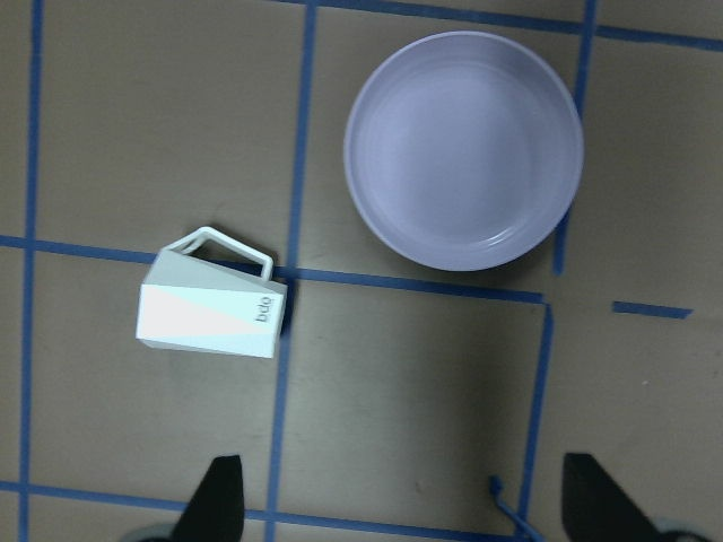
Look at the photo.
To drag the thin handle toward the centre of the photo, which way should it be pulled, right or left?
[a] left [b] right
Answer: b
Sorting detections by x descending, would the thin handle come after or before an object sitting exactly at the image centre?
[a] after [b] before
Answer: a
